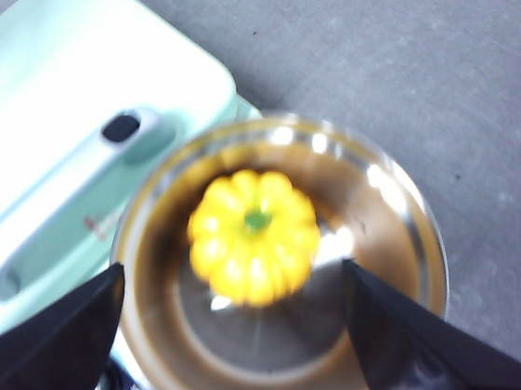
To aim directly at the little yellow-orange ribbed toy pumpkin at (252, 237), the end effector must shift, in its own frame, down.
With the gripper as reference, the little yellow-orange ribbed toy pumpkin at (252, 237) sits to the right.
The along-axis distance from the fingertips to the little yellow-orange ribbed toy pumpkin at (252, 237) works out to 100 mm.
